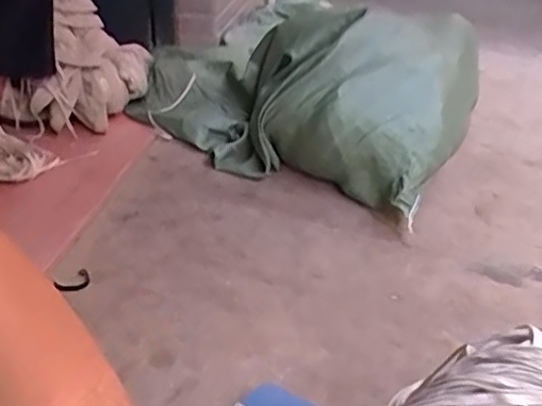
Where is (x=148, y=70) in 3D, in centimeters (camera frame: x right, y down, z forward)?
(-35.9, -38.9, 191.1)

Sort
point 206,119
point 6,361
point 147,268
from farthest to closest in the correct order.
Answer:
point 206,119 > point 147,268 > point 6,361

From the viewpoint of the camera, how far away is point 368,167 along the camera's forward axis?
1449 millimetres

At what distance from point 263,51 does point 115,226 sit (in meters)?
0.763

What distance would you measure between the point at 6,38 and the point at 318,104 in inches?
33.56

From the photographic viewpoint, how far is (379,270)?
1.275 meters

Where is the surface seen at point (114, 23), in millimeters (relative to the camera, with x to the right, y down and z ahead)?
(-582, -667, 2424)

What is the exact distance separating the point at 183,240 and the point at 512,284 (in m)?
0.659

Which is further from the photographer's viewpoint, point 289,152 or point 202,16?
point 202,16

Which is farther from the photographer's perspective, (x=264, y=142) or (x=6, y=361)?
(x=264, y=142)

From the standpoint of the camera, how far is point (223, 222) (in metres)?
1.373

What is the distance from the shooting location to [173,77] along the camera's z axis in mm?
1955

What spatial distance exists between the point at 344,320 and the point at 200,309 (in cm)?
26.0

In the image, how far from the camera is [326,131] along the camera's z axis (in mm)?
1509

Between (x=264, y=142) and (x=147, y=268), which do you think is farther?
(x=264, y=142)

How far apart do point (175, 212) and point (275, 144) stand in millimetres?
291

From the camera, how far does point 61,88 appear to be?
5.469 feet

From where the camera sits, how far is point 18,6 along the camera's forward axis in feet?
5.538

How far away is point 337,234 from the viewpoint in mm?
1429

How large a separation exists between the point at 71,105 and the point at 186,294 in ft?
2.578

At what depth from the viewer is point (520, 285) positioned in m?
1.242

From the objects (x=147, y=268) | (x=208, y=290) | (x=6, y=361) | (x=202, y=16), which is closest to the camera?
(x=6, y=361)

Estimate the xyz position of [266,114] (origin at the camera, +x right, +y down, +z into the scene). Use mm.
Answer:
(-10, -216, 1583)
